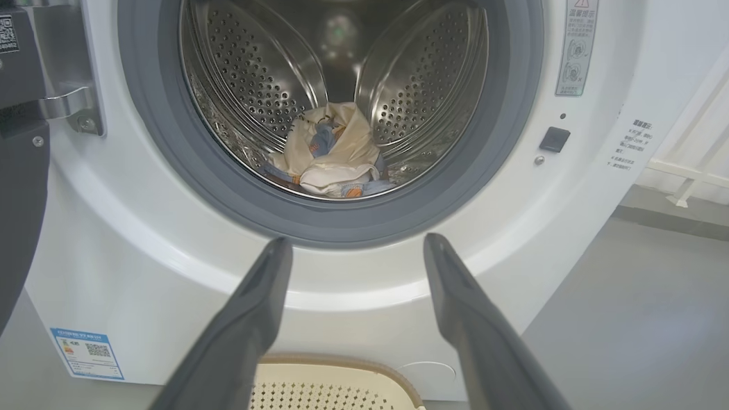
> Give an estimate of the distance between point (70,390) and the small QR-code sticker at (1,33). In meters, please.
0.485 meters.
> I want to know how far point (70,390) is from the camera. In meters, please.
0.449 meters.
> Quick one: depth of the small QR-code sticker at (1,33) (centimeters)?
16.8 centimeters.
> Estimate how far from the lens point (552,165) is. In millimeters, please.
308 millimeters.
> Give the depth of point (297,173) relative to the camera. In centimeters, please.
42.8 centimeters.
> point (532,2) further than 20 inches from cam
No.
